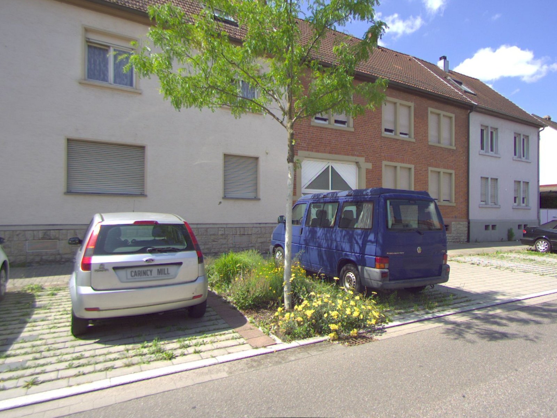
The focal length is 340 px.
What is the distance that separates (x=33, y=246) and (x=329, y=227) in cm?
799

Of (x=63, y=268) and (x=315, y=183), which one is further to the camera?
(x=315, y=183)

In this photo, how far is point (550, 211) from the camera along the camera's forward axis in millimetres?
23029

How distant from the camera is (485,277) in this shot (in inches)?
318

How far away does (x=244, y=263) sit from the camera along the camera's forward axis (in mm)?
7094

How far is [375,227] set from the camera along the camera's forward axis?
567 centimetres

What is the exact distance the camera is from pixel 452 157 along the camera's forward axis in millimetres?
17848

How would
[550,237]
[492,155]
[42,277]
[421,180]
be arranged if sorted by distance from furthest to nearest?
[492,155]
[421,180]
[550,237]
[42,277]

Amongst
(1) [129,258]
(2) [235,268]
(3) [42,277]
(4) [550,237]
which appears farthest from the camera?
(4) [550,237]

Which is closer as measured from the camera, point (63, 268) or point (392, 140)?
point (63, 268)

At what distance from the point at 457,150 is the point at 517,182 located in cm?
637

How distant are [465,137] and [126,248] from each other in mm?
19054

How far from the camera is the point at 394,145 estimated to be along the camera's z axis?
15.8 m

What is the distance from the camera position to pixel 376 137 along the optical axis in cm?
1528

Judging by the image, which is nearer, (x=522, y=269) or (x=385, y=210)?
(x=385, y=210)

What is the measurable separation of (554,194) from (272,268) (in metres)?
26.9

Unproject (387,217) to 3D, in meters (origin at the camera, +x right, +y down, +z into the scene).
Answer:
(1.86, 0.13, 5.72)

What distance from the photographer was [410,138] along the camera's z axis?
16.3m

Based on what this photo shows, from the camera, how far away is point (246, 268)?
7.09 m

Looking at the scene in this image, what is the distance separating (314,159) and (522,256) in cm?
842

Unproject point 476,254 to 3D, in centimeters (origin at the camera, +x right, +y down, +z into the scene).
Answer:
(743, 163, 1245)

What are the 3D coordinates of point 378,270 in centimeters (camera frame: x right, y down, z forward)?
(164, 97, 551)

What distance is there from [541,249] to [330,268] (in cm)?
1212
